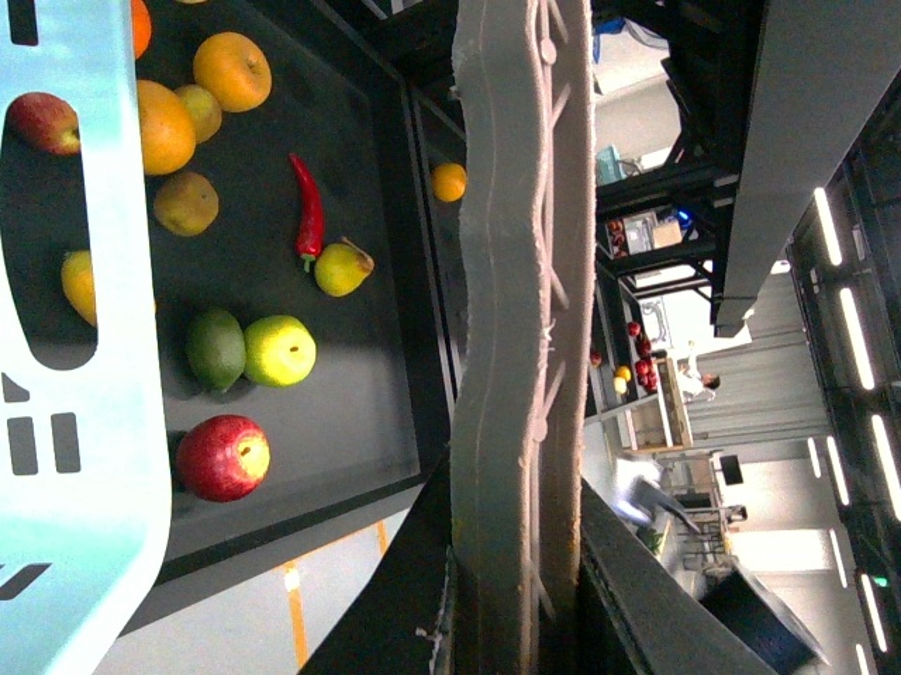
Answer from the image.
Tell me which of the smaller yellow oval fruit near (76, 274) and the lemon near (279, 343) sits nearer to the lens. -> Closer: the smaller yellow oval fruit
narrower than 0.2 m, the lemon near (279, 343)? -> Yes
